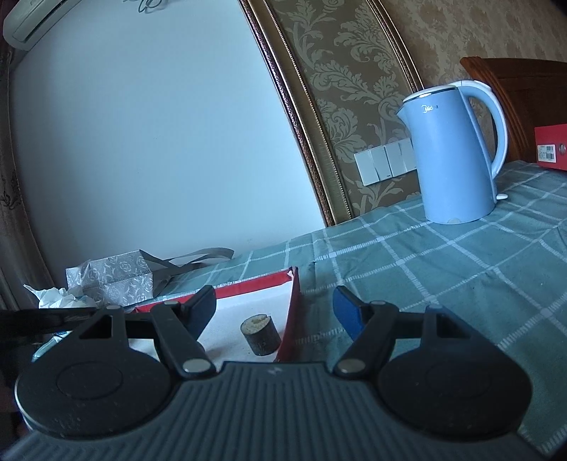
Q1. If I'm looking through this camera, how far away is pixel 61,176? A rough figure will do.
A1. 82 cm.

Q2. If I'm looking through this camera, how far away is pixel 446,146? A rough figure will do.
A2. 35 cm.

Q3. If I'm looking through this camera, how far away is pixel 167,224? A rough figure will do.
A3. 82 cm.

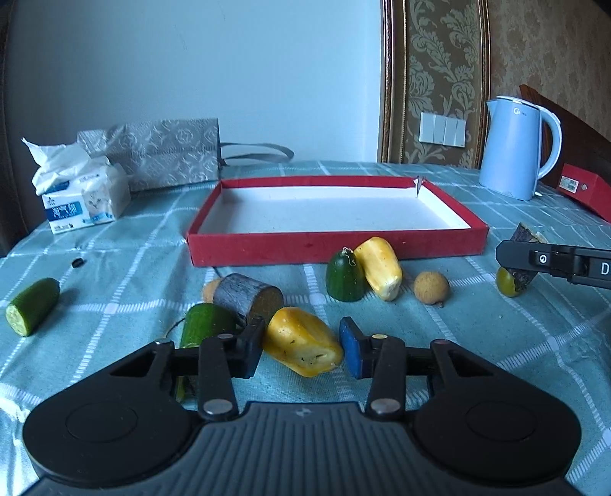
Q4. If I'm looking through this camera, how far away is pixel 402,353? A rough figure will do.
A4. 9 cm.

Q5. If I'm looking through this camera, how far away is pixel 163,105? A rough figure will do.
A5. 65 cm.

Q6. If I'm looking through this camera, how far away is pixel 473,79? A rough figure will do.
A6. 65 cm.

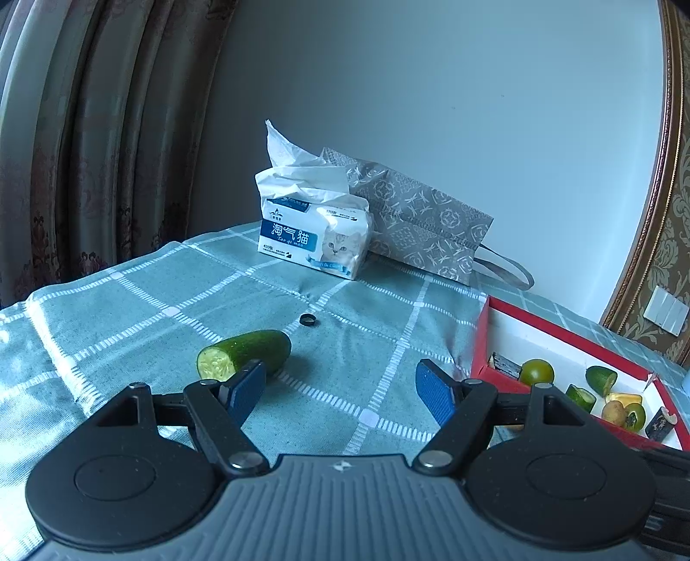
Q7. If I'm looking through this camera, how far away is pixel 86,161? A rough figure will do.
A7. 45 cm.

Q8. If I'm looking through this camera, how far away is pixel 320,173? A rough figure will do.
A8. 37 cm.

Q9. If I'm looking through this camera, how far away is pixel 238,113? A rough figure will do.
A9. 82 cm.

